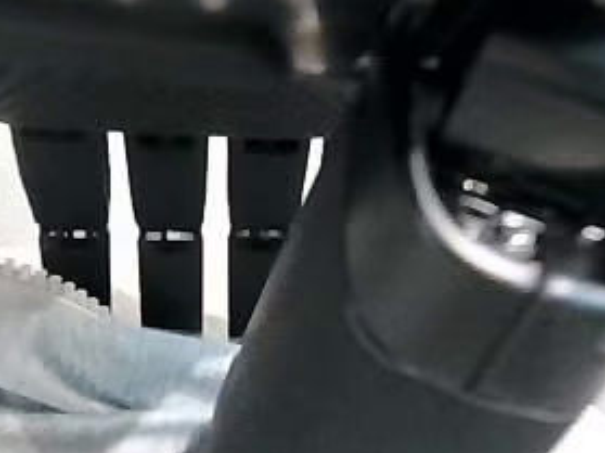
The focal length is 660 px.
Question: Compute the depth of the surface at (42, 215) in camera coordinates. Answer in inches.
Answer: Roughly 5 in.

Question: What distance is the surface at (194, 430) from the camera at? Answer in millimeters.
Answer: Looks like 133 mm.

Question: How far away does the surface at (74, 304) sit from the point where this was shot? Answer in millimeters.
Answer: Its depth is about 134 mm.

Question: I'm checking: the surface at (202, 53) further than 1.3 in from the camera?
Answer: Yes.

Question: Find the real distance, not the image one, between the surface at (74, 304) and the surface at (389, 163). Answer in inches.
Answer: I'd say 4 in.

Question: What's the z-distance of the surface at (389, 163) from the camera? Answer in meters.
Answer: I'd estimate 0.06 m.

